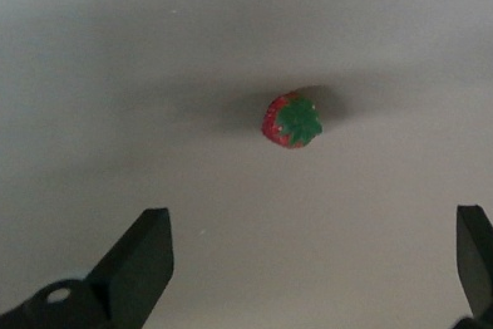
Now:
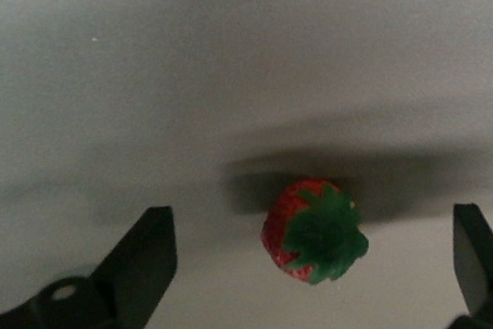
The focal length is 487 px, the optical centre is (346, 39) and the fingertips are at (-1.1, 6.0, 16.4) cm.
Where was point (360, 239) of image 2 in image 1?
[317, 124]
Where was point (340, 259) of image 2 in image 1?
[305, 133]
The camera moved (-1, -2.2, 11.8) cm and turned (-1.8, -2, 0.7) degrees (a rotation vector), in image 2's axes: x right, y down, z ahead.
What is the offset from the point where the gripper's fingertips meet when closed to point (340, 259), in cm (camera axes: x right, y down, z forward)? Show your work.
In image 1: (305, 133)
Lens distortion: small
Corrected for the turn = (305, 133) rotated by (1.8, 2, -0.7) degrees = (323, 117)
Shift in y = 117 − 259 = -142 px
Pixels from centre = 117 − 39 = 78 px
Depth = (focal length × move down − pixels from centre × move ahead) / shift = (487 × (-2.2) − 78 × 11.8) / (-142) = (-1071.4 − 920.4) / (-142) = -1991.8 / (-142) = 14.0 cm
Right of the camera = (x − centre x) × depth / focal length = (340 − 346) × 14.0 / 487 = -0.2 cm
Down from the camera = (y − centre y) × depth / focal length = (259 − 39) × 14.0 / 487 = 6.3 cm
Offset = (right, down, depth) − fingertips = (-0.2, 6.3, 14.0) − (-1.1, 6.0, 16.4) = (0.9, 0.3, -2.4) cm
Between the fingers? yes
